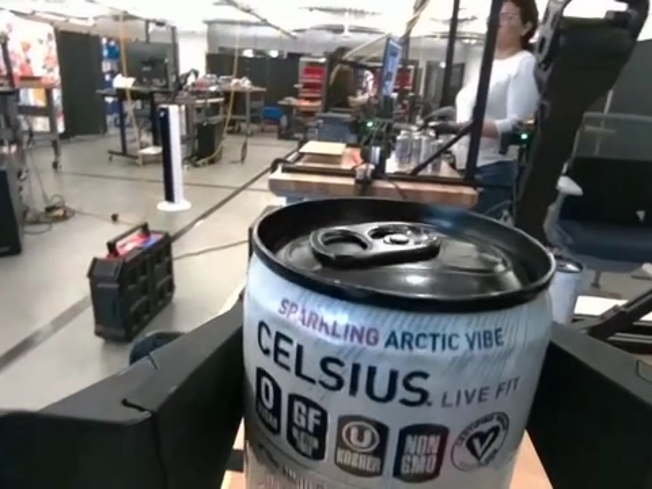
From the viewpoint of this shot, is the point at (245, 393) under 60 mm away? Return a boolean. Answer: False
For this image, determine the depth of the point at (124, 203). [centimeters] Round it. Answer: 424 cm.
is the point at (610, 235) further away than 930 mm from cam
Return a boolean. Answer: True
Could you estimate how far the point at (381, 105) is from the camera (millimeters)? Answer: 1704 mm.
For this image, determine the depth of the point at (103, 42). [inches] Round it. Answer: 206 in.
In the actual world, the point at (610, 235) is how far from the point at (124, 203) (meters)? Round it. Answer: 3.96 m.
